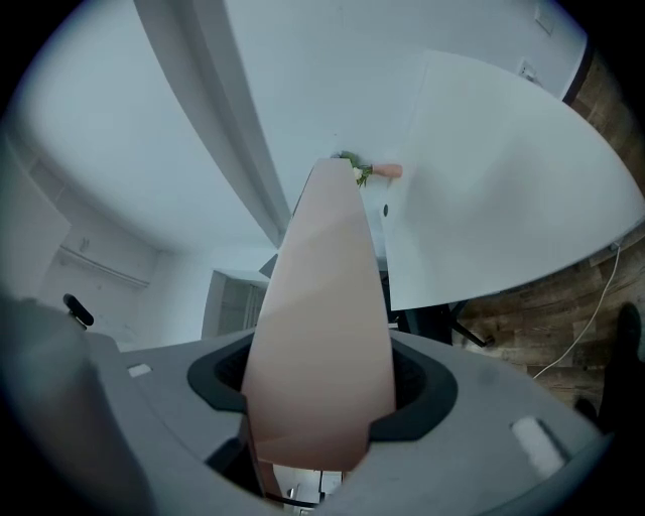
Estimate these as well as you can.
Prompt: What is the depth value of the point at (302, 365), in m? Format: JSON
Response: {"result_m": 0.064}

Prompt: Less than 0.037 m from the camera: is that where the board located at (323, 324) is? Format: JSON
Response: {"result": false}

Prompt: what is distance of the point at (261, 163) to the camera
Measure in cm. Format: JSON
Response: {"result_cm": 64.4}

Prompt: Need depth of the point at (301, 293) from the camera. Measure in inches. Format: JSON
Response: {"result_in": 3.6}

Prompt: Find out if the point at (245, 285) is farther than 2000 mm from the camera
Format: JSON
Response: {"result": true}

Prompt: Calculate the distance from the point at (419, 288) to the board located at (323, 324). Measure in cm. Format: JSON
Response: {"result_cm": 49.5}

